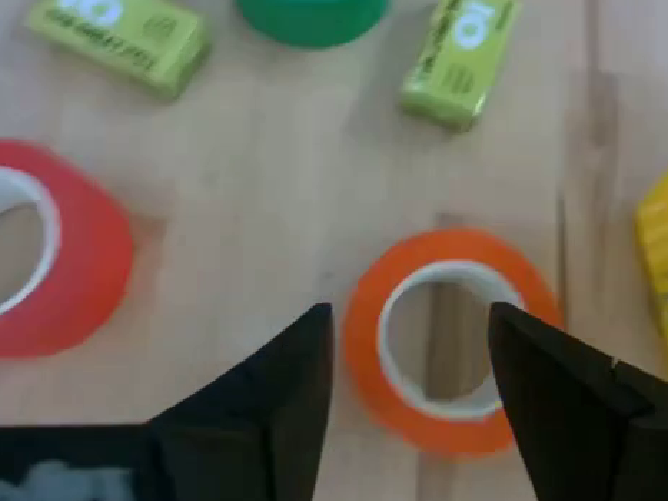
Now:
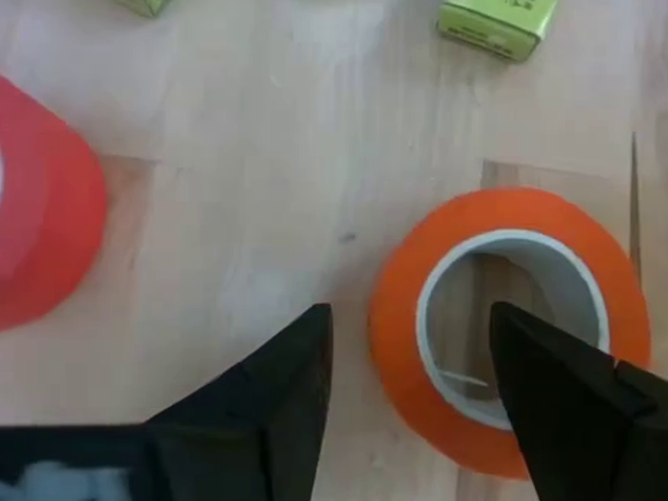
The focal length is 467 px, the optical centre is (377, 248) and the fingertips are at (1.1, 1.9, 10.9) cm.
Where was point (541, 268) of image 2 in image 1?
[482, 294]
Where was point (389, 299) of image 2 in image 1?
[356, 320]
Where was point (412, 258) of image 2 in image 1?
[375, 285]
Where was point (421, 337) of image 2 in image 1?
[383, 350]
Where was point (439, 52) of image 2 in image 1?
[400, 124]
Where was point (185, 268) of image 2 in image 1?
[195, 303]
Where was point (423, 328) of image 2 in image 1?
[385, 343]
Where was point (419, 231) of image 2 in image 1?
[381, 262]
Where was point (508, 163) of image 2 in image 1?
[455, 214]
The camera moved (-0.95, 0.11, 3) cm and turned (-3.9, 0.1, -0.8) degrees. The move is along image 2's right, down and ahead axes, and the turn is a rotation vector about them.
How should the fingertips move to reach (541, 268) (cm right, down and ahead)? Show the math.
Match in image 1: (482, 294)
Lens distortion: small
Corrected for the turn = (482, 294) rotated by (3.9, -0.1, 0.8) degrees = (480, 264)
Parallax in x = 480 - 541 = -61 px
Pixels from centre = 480 - 377 = 103 px
Depth = (focal length × move right - pixels from centre × move ahead) / parallax = (467 × (-0.95) - 103 × 3) / (-61) = (-443.65 - 309) / (-61) = -752.65 / (-61) = 12.3 cm
Right of the camera = (x - centre x) × depth / focal length = (541 - 377) × 12.3 / 467 = 4.3 cm
Down from the camera = (y - centre y) × depth / focal length = (268 - 248) × 12.3 / 467 = 0.5 cm
From the fingertips = (right, down, depth) - fingertips = (4.3, 0.5, 12.3) - (1.1, 1.9, 10.9) = (3.2, -1.4, 1.4) cm
Between the fingers? no
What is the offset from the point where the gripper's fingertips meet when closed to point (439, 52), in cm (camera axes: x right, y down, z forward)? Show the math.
Match in image 1: (400, 124)
Lens distortion: small
Corrected for the turn = (400, 124) rotated by (3.9, -0.1, 0.8) degrees = (402, 90)
Parallax in y = 90 - 52 = 38 px
Pixels from centre = 90 - 248 = -158 px
Depth = (focal length × move down - pixels from centre × move ahead) / parallax = (467 × 0.11 - (-158) × 3) / 38 = (51.37 - (-474)) / 38 = 525.37 / 38 = 13.8 cm
Right of the camera = (x - centre x) × depth / focal length = (439 - 377) × 13.8 / 467 = 1.8 cm
Down from the camera = (y - centre y) × depth / focal length = (52 - 248) × 13.8 / 467 = -5.8 cm
From the fingertips = (right, down, depth) - fingertips = (1.8, -5.8, 13.8) - (1.1, 1.9, 10.9) = (0.7, -7.7, 2.9) cm
Between the fingers? no
